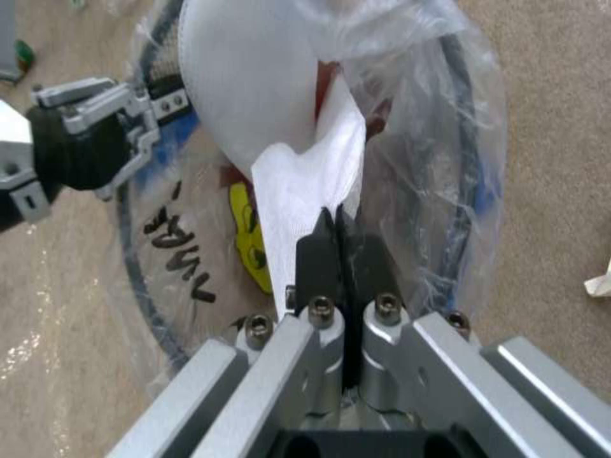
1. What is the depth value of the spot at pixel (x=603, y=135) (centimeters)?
Roughly 46.3 cm
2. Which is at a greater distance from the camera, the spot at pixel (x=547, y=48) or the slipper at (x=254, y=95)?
The spot at pixel (x=547, y=48)
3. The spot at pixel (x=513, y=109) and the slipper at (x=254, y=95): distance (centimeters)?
Roughly 46.8 cm
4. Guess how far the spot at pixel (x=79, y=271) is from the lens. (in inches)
Roughly 24.8 in
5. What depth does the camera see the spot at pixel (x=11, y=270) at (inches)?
Roughly 26.8 in
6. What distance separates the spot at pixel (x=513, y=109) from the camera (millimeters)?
Roughly 505 mm
